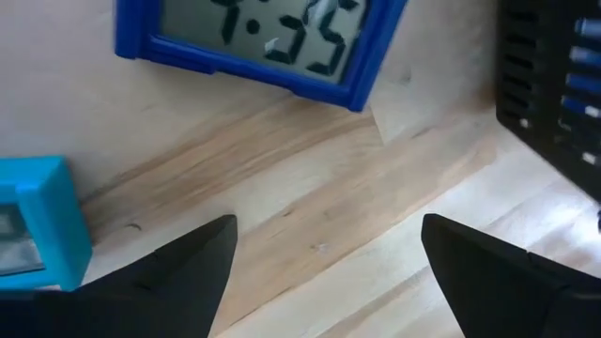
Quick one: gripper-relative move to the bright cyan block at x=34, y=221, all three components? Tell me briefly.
Roughly 0.075 m left, 0.019 m up and 0.032 m back.

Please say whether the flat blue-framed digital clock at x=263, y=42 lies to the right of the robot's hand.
No.

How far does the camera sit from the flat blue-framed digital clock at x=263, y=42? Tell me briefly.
Estimated at 0.072 m.

